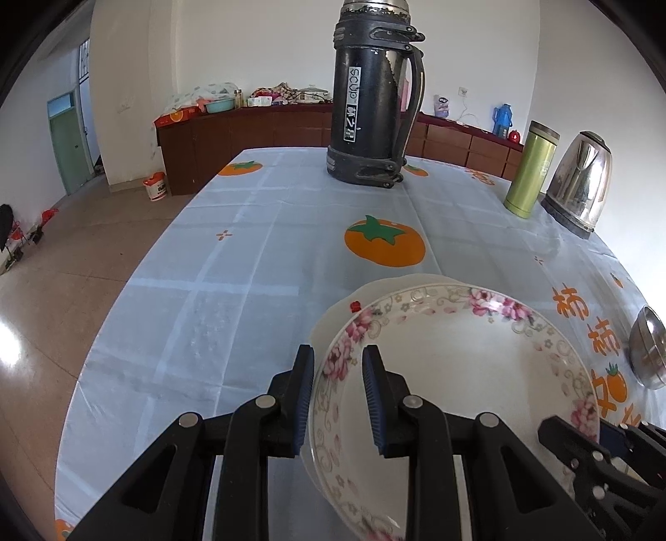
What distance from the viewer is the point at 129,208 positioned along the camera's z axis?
2.01 meters

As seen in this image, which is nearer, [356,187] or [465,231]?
[465,231]

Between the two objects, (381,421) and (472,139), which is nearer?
(381,421)

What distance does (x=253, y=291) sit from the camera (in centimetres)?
21.3

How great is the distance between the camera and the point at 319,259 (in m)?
0.25

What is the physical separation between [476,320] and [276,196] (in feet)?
0.98

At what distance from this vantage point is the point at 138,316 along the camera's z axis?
7.23 inches

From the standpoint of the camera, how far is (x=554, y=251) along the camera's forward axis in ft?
1.00

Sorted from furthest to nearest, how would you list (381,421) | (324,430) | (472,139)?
(472,139)
(324,430)
(381,421)

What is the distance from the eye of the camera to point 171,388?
0.473 feet

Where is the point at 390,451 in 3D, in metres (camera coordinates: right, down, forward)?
(0.016, 0.048, 0.062)

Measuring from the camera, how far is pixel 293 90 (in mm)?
1733

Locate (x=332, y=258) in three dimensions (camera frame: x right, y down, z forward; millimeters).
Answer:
(-3, -27, 247)

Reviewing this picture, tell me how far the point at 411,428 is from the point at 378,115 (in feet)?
1.22

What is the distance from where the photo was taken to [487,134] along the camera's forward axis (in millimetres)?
1690

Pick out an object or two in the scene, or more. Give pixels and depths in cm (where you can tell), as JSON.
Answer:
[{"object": "tall black thermos", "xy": [374, 95], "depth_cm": 28.0}, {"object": "green flask", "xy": [530, 170], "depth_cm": 31.6}, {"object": "steel kettle", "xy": [580, 183]}]

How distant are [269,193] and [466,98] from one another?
247.0 cm

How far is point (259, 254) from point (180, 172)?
2465 millimetres
